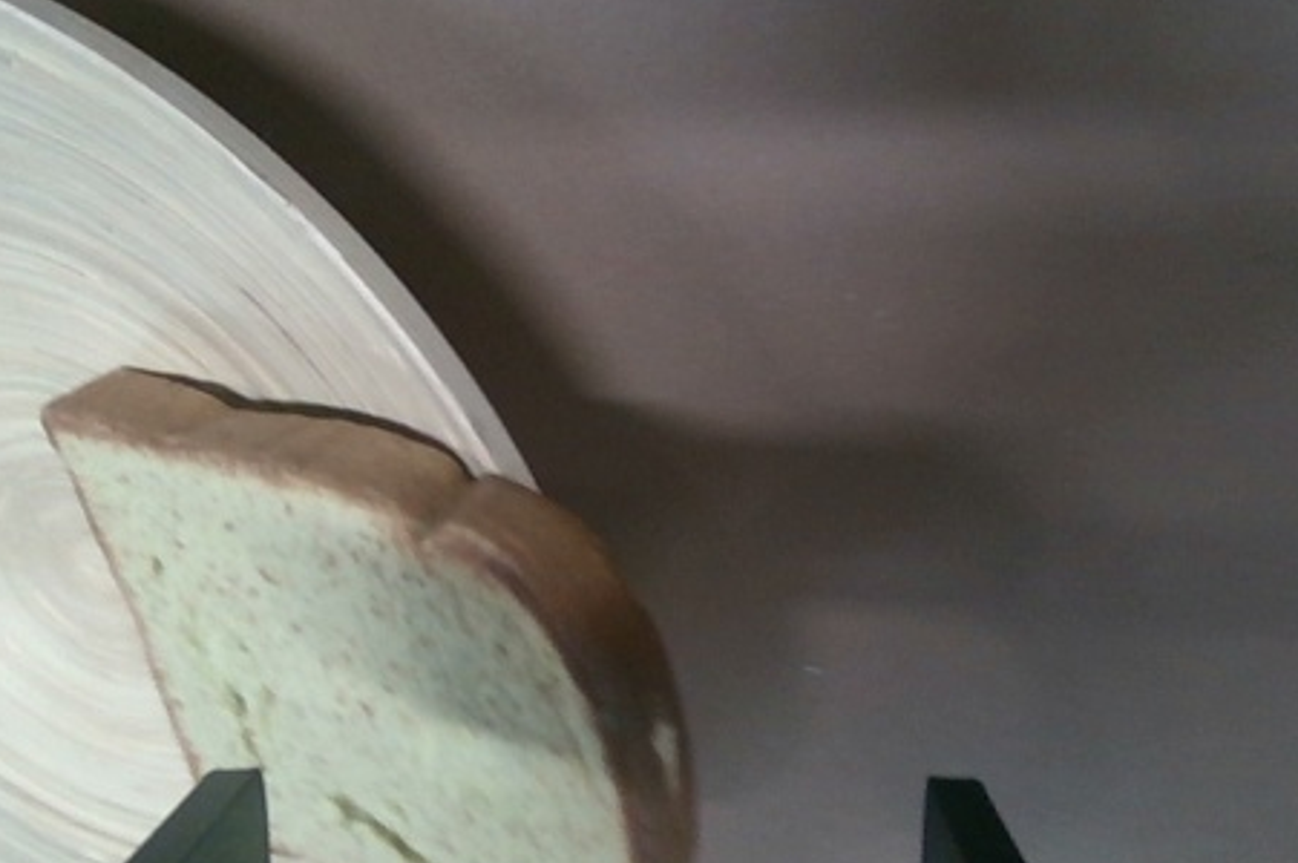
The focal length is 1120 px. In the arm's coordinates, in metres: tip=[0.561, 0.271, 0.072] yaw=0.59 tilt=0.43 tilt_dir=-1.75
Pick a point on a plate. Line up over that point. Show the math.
Plate: at (4, 208)
Spot straight below the gripper: (645, 727)
Error right in the image: about -0.149 m
Error up in the image: about 0.066 m
Image right, in the arm's axes = (cos(yaw), sin(yaw)) = (cos(0.59), sin(0.59)) = (0.831, 0.556)
Image up, in the arm's axes = (-sin(yaw), cos(yaw)) = (-0.556, 0.831)
Move = error right * image right + error up * image up = -0.149 * (0.831, 0.556) + 0.066 * (-0.556, 0.831) = (-0.161, -0.028) m
Goal = tip + move = (0.561, 0.271) + (-0.161, -0.028) = (0.400, 0.243) m
Distance to move = sqrt((-0.161)^2 + (-0.028)^2) = 0.163 m
Already lined up (within 0.02 m)? 0.163 >= 0.02, so no
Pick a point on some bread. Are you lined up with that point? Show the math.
Bread: at (381, 625)
Spot straight below the gripper: (645, 727)
Error right in the image: about -0.051 m
Error up in the image: about 0.005 m
Image right, in the arm's axes = (cos(yaw), sin(yaw)) = (cos(0.59), sin(0.59)) = (0.831, 0.556)
Image up, in the arm's axes = (-sin(yaw), cos(yaw)) = (-0.556, 0.831)
Move = error right * image right + error up * image up = -0.051 * (0.831, 0.556) + 0.005 * (-0.556, 0.831) = (-0.045, -0.024) m
Goal = tip + move = (0.561, 0.271) + (-0.045, -0.024) = (0.516, 0.247) m
Distance to move = sqrt((-0.045)^2 + (-0.024)^2) = 0.051 m
Lined up (within 0.02 m)? 0.051 >= 0.02, so no
